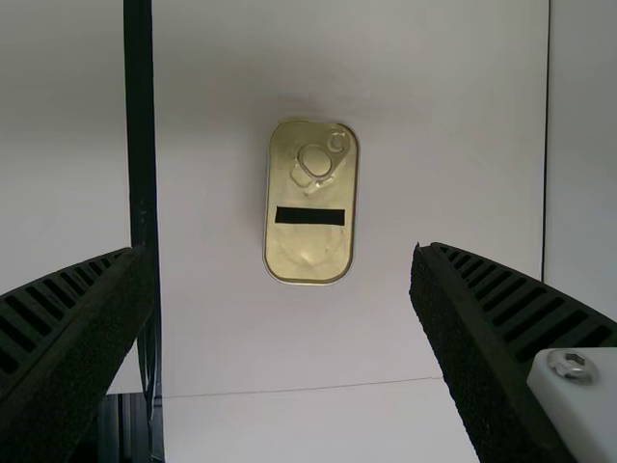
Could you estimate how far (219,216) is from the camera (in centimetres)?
27.0

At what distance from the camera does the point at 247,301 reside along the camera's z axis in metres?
0.276

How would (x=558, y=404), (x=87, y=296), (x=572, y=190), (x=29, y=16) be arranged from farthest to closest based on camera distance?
(x=572, y=190), (x=29, y=16), (x=87, y=296), (x=558, y=404)

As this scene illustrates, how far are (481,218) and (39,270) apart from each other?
32.5cm

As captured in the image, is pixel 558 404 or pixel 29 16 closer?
pixel 558 404

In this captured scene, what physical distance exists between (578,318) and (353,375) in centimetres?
23.5

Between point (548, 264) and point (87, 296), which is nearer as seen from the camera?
point (87, 296)

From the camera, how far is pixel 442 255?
10.6cm

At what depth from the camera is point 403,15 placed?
0.924 feet

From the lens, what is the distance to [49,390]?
0.065 metres

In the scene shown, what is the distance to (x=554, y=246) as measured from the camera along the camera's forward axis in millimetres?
304

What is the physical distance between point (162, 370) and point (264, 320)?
81 mm

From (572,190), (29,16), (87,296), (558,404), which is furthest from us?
(572,190)

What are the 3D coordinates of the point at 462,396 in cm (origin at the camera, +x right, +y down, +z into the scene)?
(3.3, 3.6, 8.1)

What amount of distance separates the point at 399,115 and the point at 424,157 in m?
0.037

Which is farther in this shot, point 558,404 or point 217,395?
point 217,395

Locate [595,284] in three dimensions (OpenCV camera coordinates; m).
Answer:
(0.210, 0.039, 0.275)

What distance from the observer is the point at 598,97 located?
0.874 feet

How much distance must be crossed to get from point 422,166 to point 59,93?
10.25 inches

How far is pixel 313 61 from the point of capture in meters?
0.274

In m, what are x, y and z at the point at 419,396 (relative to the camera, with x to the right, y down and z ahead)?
(0.088, 0.132, 0.300)

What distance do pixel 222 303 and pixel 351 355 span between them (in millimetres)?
106

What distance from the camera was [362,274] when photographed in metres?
0.288
